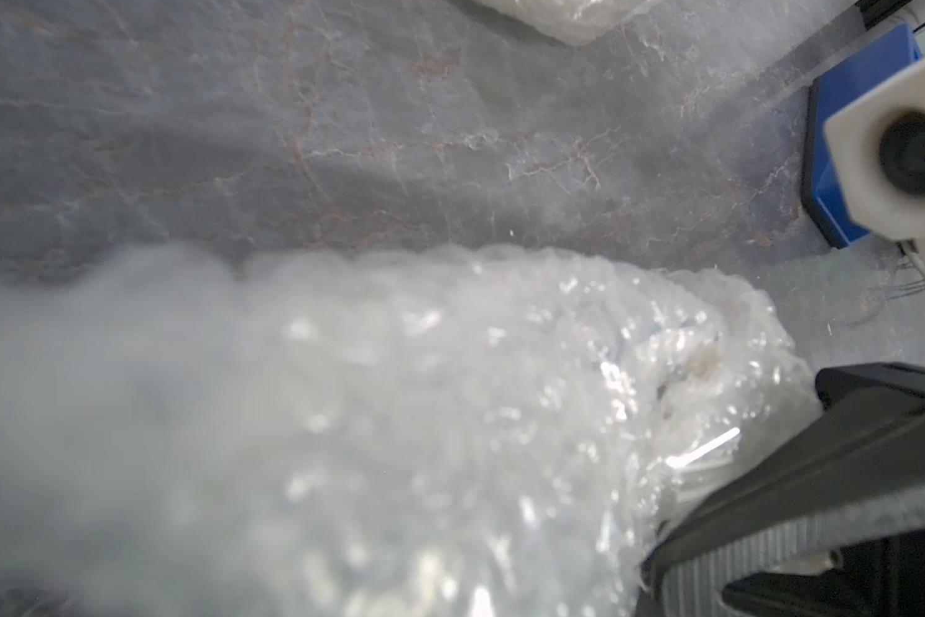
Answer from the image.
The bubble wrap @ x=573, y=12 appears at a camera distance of 12.2cm.
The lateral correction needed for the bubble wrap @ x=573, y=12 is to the right.
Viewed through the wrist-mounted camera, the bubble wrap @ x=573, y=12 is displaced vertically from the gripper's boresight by 11.8cm up.
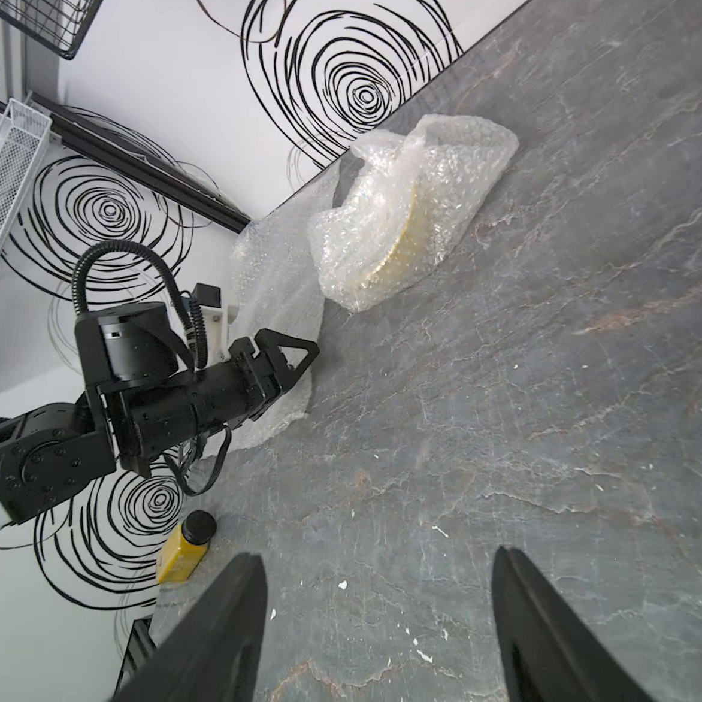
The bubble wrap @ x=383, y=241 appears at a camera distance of 34.1cm.
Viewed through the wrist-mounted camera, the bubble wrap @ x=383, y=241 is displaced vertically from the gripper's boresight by 0.6cm up.
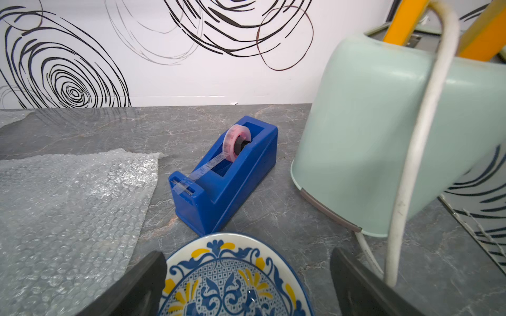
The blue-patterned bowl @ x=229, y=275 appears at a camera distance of 14.7cm.
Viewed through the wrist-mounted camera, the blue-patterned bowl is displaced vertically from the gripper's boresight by 6.0cm down.
